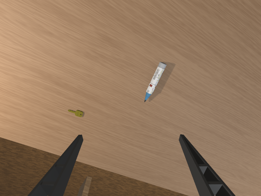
Looking through the camera, the key at (77, 112) is about 34.1 centimeters away.
Looking through the camera, the marker at (154, 79) is about 29.0 centimeters away.
Looking through the camera, the spot at pixel (2, 157) is about 167.5 centimeters away.
Looking through the camera, the spot at pixel (131, 56) is about 28.2 centimeters away.
Looking through the camera, the spot at pixel (129, 85) is about 31.3 centimeters away.
